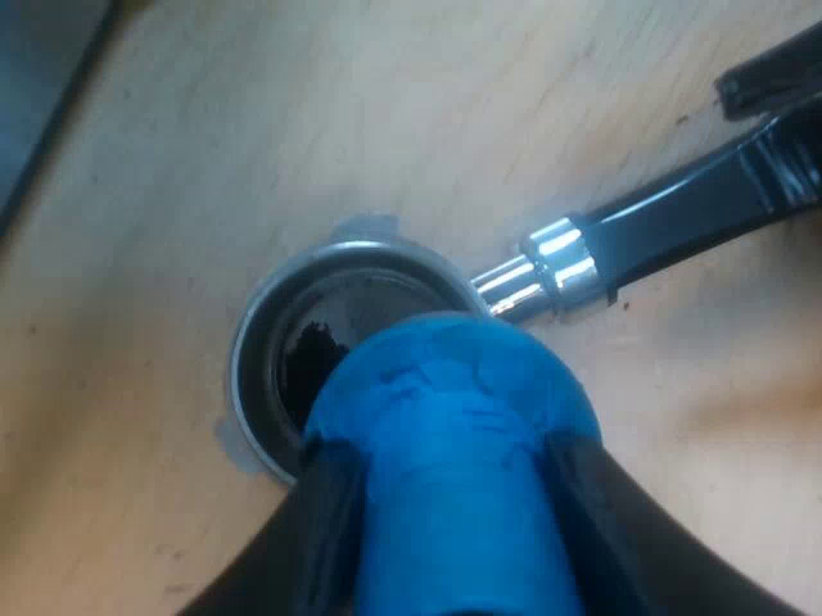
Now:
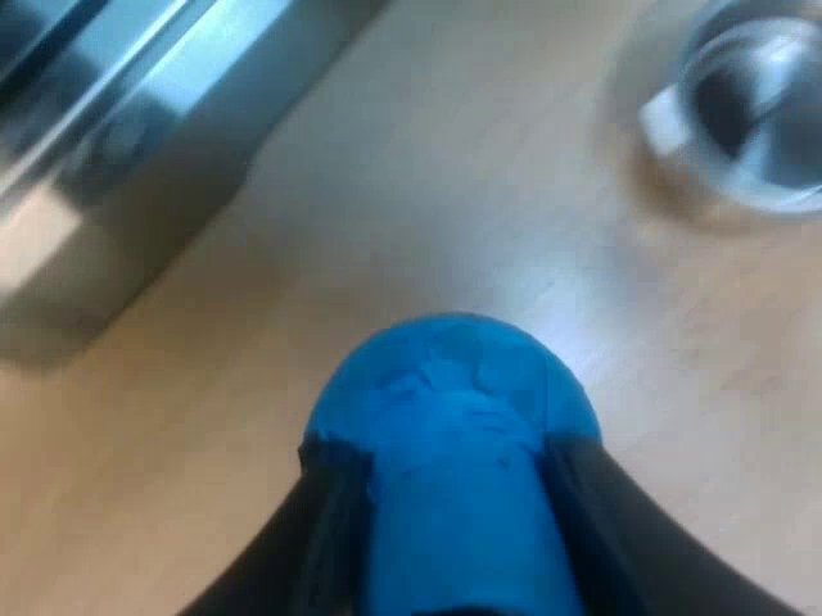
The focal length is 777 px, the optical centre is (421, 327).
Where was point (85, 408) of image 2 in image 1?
out of view
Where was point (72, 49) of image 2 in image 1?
out of view
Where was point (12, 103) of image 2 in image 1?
out of view
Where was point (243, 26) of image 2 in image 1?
out of view
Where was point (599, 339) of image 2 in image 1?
hidden
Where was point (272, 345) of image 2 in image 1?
out of view
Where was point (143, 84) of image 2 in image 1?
out of view
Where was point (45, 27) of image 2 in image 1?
out of view
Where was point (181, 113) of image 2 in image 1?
out of view
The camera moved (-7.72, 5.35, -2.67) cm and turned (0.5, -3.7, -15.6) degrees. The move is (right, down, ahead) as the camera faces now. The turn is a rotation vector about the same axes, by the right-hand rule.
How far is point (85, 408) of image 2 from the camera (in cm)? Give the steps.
In image 1: out of view, so can't triangulate
Depth ~ 22.4 cm
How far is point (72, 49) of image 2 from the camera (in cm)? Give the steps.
In image 1: out of view, so can't triangulate
Depth ~ 17.4 cm
